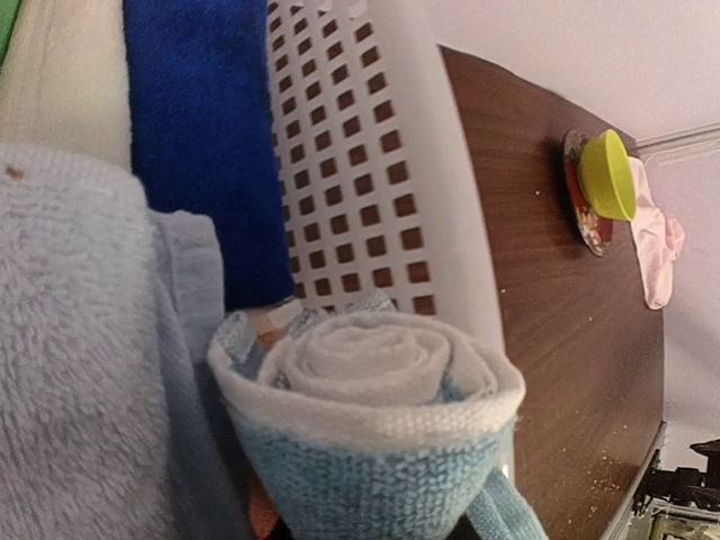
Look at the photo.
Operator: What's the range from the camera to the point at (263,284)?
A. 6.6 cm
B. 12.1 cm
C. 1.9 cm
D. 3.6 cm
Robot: B.
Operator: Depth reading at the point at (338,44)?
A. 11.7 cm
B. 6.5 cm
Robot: A.
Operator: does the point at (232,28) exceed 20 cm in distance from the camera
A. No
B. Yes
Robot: A.
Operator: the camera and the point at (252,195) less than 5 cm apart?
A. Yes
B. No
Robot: B.
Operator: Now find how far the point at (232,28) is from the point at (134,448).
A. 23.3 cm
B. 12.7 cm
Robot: B.
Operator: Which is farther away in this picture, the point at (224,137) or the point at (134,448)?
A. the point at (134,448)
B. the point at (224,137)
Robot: B.
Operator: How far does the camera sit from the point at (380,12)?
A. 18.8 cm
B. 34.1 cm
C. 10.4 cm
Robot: C.
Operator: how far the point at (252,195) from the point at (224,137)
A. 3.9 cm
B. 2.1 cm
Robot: B.
